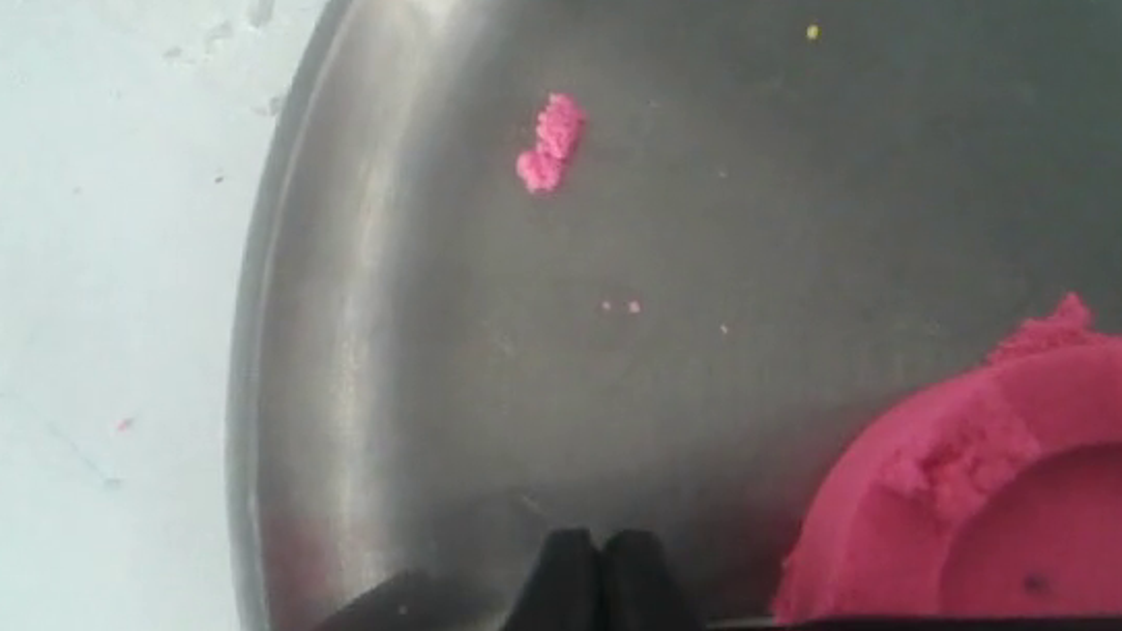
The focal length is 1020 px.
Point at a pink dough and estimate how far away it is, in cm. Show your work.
Position in the image: (541, 166)
Edges: (530, 189), (573, 100)
Size in the image = √((573 - 530)² + (189 - 100)²) = 99 px
True size ≈ 1.6 cm
Depth = focal length × true size / size in the image = 1020 × 1.6 / 99 = 16.5 cm
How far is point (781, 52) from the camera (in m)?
0.155
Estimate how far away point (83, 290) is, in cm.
15.9
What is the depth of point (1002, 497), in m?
0.120
